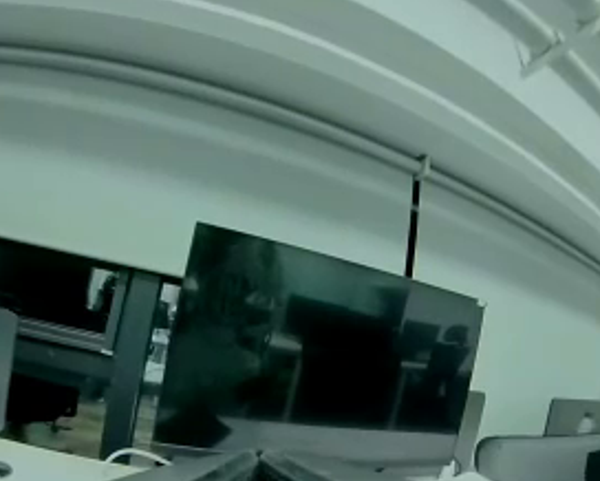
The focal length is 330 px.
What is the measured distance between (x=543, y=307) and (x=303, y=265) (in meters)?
1.52

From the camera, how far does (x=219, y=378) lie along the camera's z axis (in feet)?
1.49

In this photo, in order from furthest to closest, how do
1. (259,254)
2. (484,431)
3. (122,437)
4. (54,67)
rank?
(484,431) → (54,67) → (122,437) → (259,254)

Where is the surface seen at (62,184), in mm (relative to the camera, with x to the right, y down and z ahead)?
(-641, -177, 782)

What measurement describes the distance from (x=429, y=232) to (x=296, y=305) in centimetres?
86.5

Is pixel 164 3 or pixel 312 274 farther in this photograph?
pixel 164 3

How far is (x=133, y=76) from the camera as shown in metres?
0.89

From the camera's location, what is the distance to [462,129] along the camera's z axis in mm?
1094

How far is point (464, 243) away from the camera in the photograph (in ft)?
4.23

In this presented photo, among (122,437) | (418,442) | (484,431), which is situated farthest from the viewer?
(484,431)

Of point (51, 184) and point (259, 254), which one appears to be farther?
point (51, 184)

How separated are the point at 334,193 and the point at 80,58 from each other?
35.21 inches

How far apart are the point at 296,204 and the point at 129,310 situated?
586mm

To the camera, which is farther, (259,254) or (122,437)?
(122,437)

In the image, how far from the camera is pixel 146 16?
0.76 meters

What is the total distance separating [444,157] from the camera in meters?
1.21

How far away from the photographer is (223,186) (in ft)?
3.15

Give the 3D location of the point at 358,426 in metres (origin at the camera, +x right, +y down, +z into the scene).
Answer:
(0.111, 0.322, 0.529)

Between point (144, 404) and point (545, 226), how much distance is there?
1870 mm

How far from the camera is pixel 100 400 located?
751mm

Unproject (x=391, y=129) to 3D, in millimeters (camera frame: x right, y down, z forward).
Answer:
(306, -372, 1110)

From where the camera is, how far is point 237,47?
0.85 m

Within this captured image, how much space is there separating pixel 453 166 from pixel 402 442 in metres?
1.02
